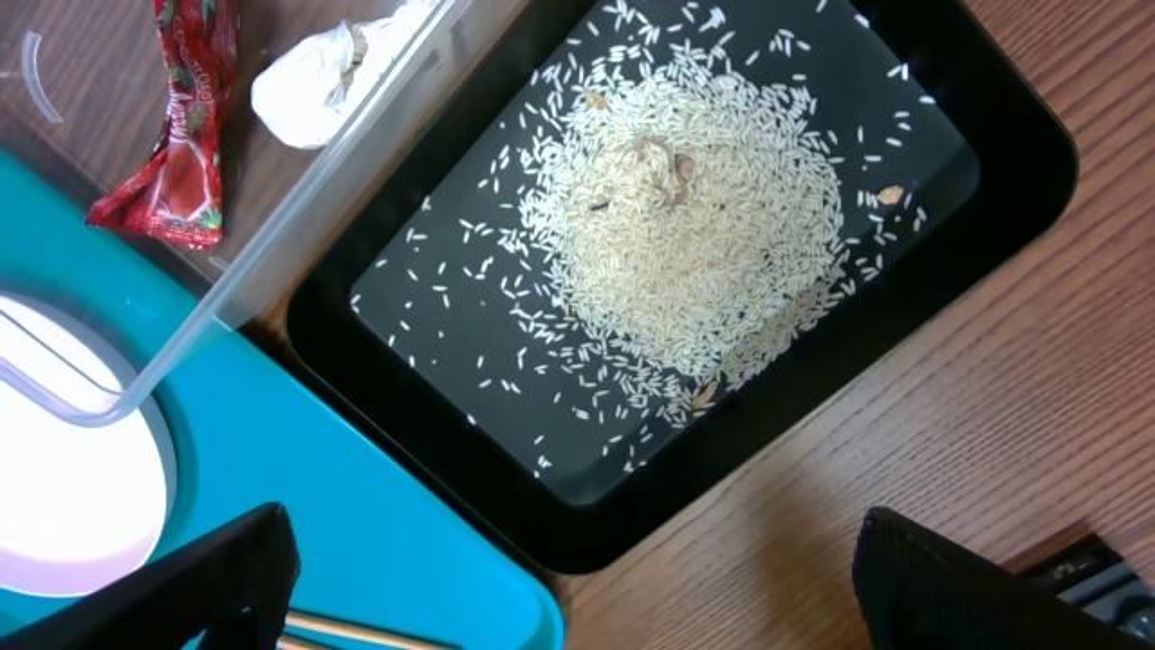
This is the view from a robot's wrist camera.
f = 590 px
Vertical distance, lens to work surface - 26 centimeters
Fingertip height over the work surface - 18 centimeters
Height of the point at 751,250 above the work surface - 0 centimeters
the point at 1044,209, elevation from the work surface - 3 centimeters
